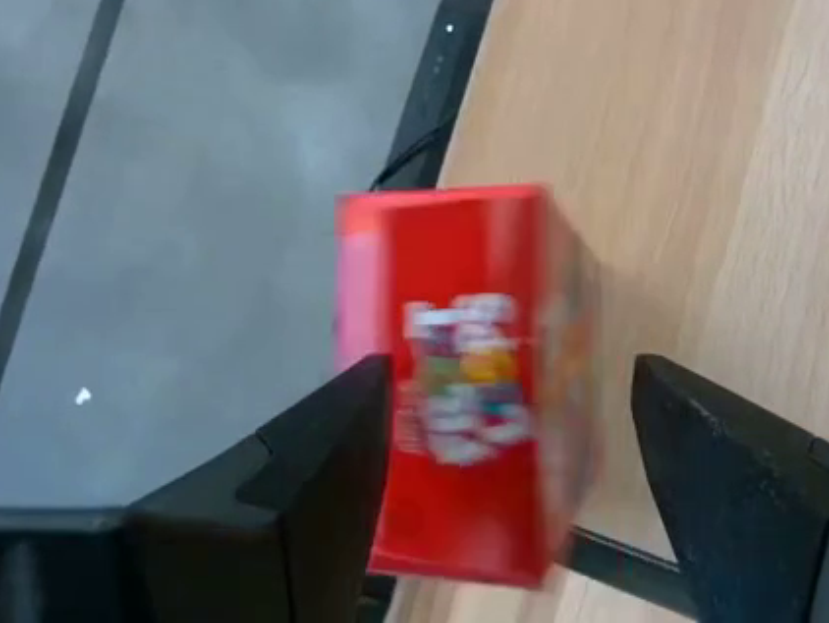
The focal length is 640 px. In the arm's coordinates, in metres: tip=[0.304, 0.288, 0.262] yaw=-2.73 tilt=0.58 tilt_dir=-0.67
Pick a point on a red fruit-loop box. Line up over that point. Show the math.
Red fruit-loop box: at (466, 268)
Where the gripper would land: (522, 385)
Offset right in the picture: about -0.009 m
Offset up in the picture: about 0.020 m
Picture right, in the arm's axes = (cos(yaw), sin(yaw)) = (cos(-2.73), sin(-2.73)) = (-0.916, -0.400)
Picture up, in the arm's axes = (-sin(yaw), cos(yaw)) = (0.400, -0.916)
Move = offset right * picture right + offset up * picture up = -0.009 * (-0.916, -0.400) + 0.020 * (0.400, -0.916) = (0.016, -0.015) m
Goal = tip + move = (0.304, 0.288) + (0.016, -0.015) = (0.320, 0.273) m
Distance to move = sqrt(0.016^2 + (-0.015)^2) = 0.022 m
Lined up to begin with (within 0.02 m)? 0.022 >= 0.02, so no
